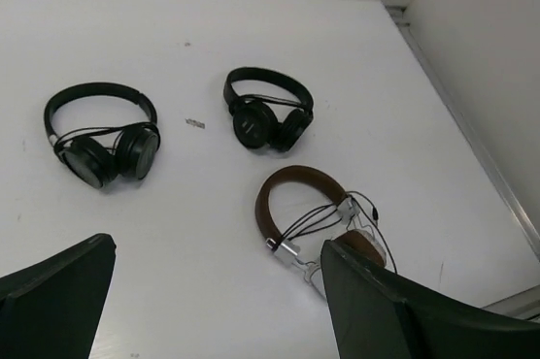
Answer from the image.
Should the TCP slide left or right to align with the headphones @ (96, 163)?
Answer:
left
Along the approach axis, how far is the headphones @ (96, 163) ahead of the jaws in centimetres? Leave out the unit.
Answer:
23.3
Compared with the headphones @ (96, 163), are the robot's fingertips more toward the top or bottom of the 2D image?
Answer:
bottom
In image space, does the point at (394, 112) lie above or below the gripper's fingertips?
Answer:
above
